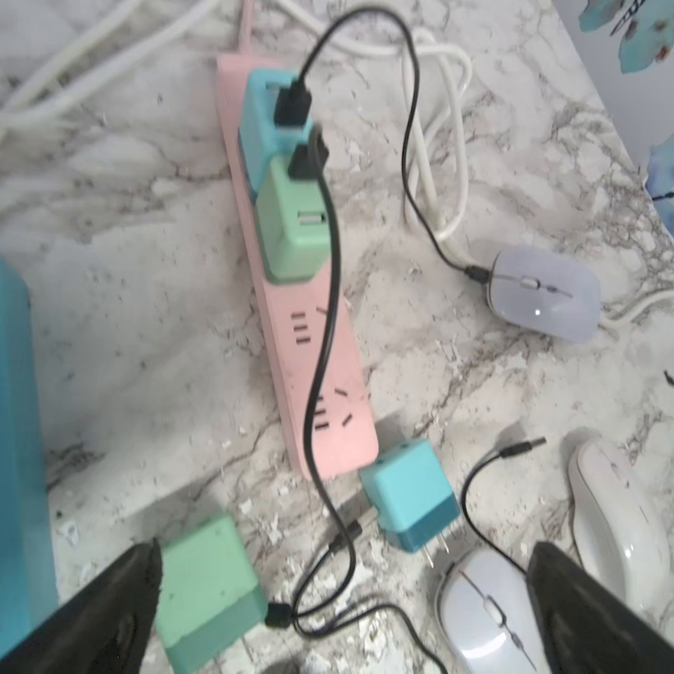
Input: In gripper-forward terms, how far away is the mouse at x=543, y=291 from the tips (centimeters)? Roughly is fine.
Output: 20 centimeters
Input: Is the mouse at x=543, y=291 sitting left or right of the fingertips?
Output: Right
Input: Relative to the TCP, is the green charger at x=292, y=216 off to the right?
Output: Nope
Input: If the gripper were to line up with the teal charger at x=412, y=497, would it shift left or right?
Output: Right
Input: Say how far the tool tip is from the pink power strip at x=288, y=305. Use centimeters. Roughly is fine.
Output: 13 centimeters
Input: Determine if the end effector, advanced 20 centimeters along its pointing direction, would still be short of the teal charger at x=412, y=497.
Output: Nope
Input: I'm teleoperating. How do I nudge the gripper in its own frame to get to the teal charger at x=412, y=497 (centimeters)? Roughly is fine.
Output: Right by 4 centimeters, down by 7 centimeters, forward by 8 centimeters
